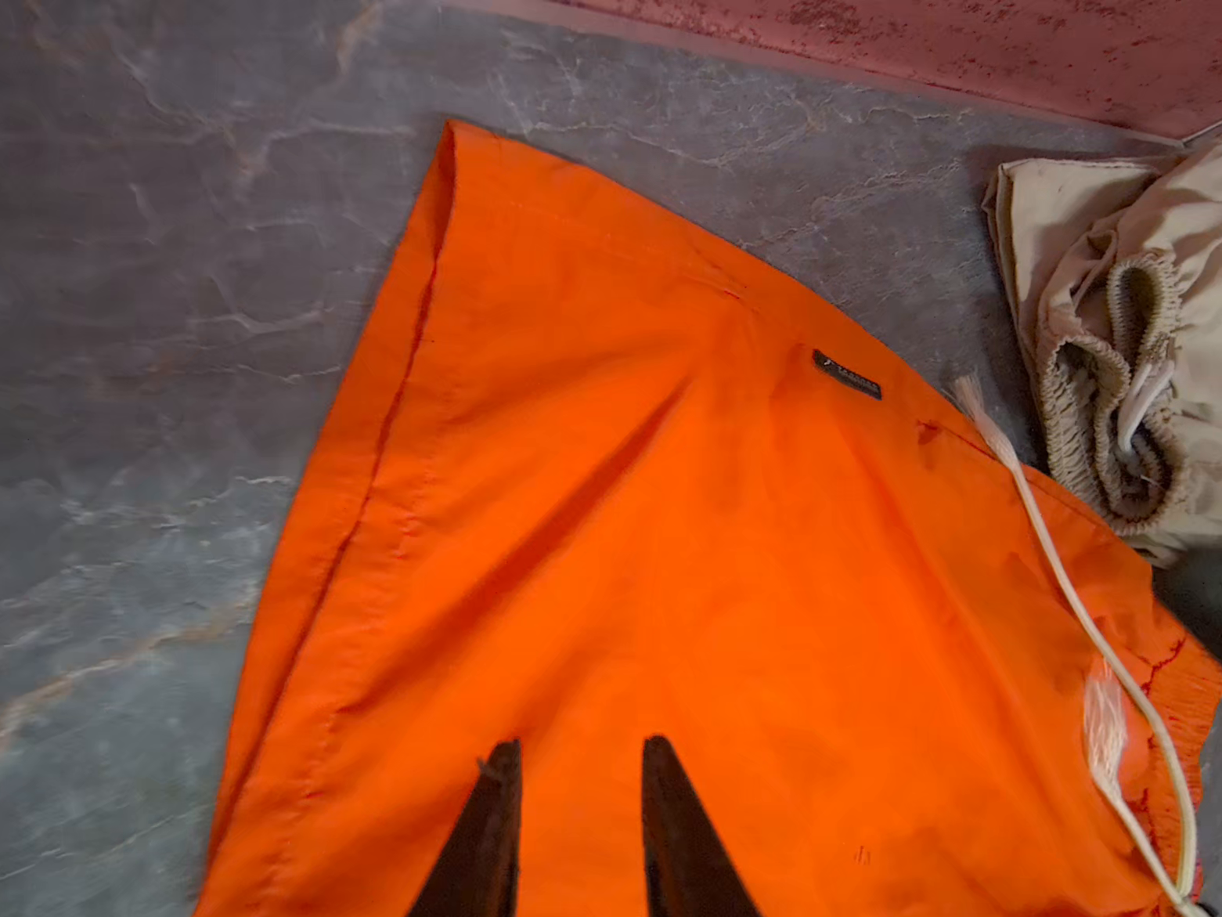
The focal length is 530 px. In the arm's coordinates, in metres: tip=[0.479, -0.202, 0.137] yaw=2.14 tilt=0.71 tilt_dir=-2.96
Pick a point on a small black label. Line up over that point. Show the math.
Small black label: at (823, 360)
Spot straight below the gripper: (482, 665)
Error right in the picture ~ 0.179 m
Error up in the picture ~ 0.136 m
Picture right, in the arm's axes = (cos(yaw), sin(yaw)) = (cos(2.14), sin(2.14)) = (-0.539, 0.842)
Picture up, in the arm's axes = (-sin(yaw), cos(yaw)) = (-0.842, -0.539)
Move = error right * picture right + error up * picture up = 0.179 * (-0.539, 0.842) + 0.136 * (-0.842, -0.539) = (-0.211, 0.077) m
Target = tip + move = (0.479, -0.202) + (-0.211, 0.077) = (0.268, -0.125) m
Length of the move = sqrt((-0.211)**2 + 0.077**2) = 0.225 m
Lined up before the move (within 0.02 m)? 0.225 >= 0.02, so no
